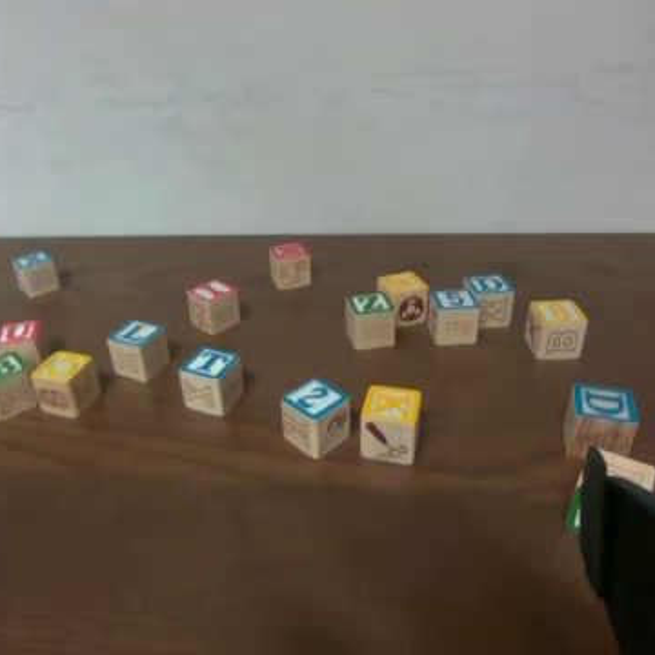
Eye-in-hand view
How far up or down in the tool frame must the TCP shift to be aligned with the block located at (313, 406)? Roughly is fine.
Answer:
11 cm down
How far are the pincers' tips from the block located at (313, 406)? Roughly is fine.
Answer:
24 cm
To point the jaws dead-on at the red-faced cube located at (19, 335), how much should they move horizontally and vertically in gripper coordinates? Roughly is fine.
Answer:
19 cm left, 11 cm down
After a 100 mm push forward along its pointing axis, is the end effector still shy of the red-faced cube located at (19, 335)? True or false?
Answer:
True
